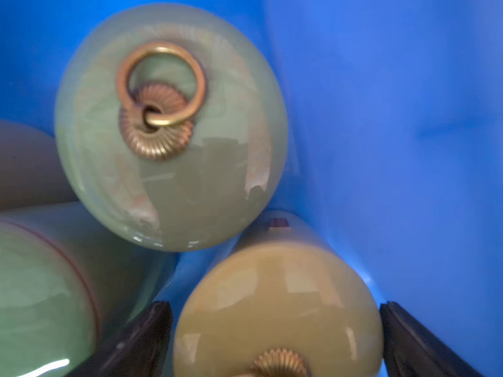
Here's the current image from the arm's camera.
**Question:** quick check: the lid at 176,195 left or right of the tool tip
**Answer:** Left

